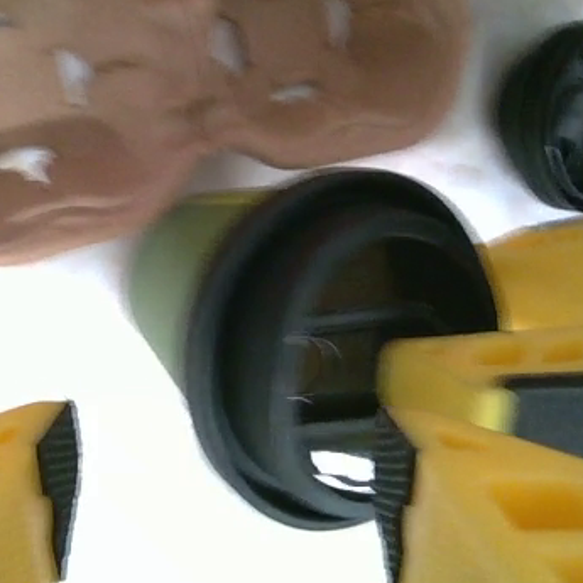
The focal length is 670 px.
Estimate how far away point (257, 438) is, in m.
0.146
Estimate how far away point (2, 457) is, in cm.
7.4
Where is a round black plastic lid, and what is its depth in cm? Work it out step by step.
Location: (352, 261)
Opposite edges: (230, 482), (423, 187)
Apparent span = √((423 - 230)² + (482 - 187)²) = 353 px
Actual span ≈ 8.4 cm
Distance = focal length · actual span / apparent span = 670 · 8.4 / 353 = 15.9 cm
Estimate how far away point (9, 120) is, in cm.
22.8
